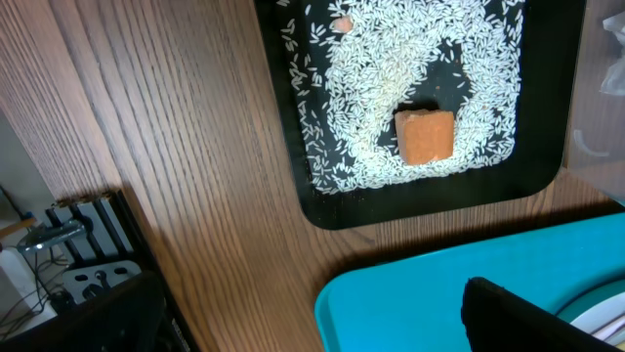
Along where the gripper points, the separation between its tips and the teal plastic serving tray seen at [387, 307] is 6in.
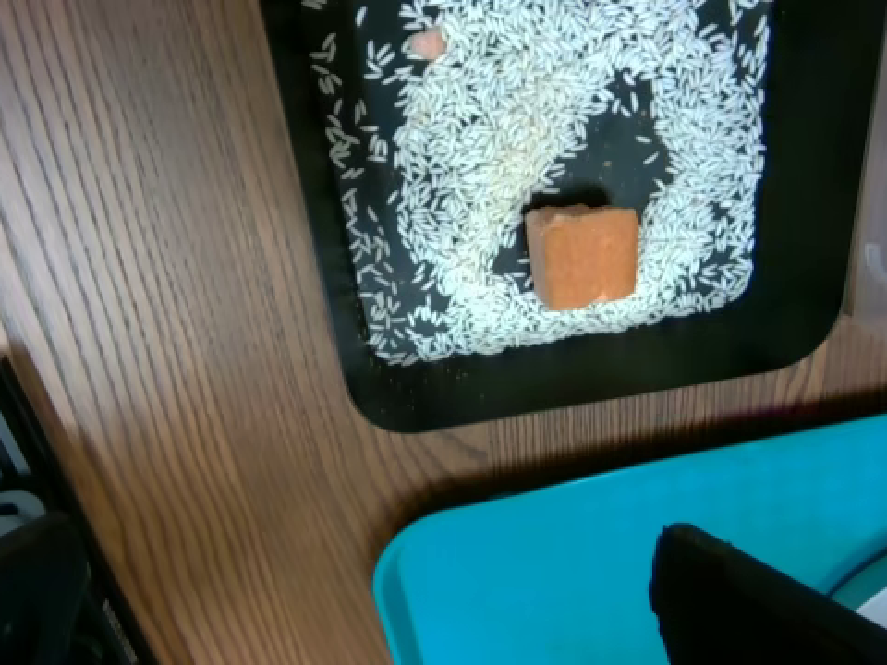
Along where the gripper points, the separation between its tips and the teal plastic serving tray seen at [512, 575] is 6in.
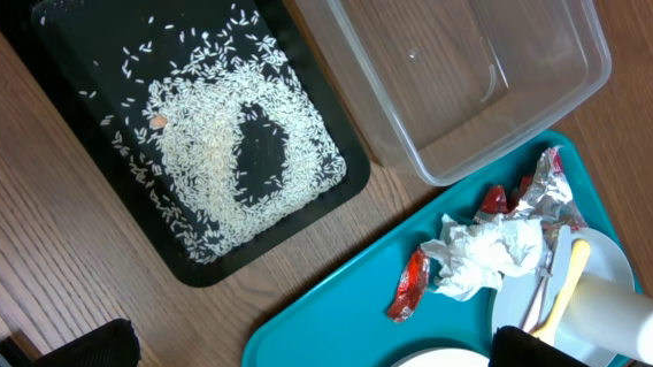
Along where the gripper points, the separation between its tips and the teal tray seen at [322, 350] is 8in.
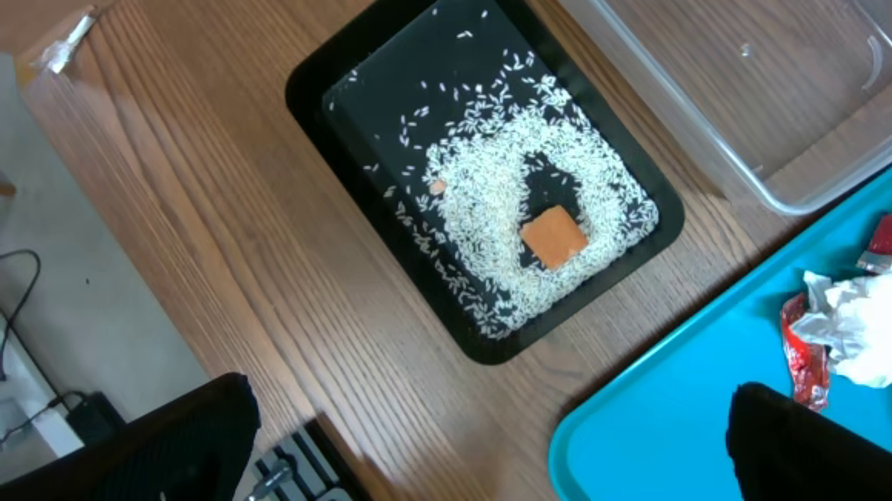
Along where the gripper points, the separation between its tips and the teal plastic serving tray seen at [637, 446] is 8in.
